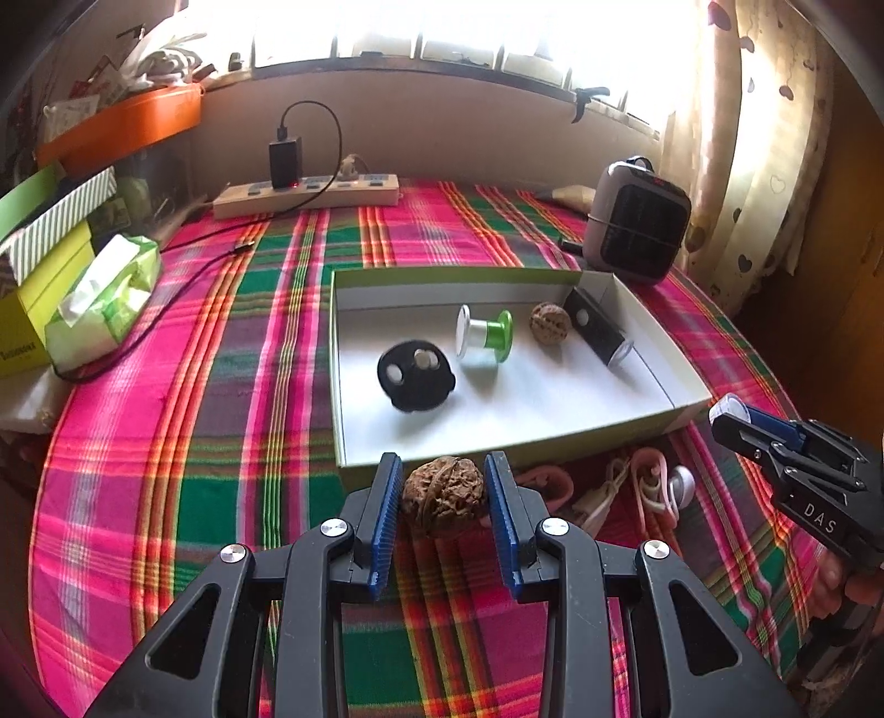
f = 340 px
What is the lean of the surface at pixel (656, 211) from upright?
7 deg

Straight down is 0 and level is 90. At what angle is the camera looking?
45 deg

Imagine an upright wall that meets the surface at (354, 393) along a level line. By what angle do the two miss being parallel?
87 deg

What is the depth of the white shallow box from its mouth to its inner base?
33 mm

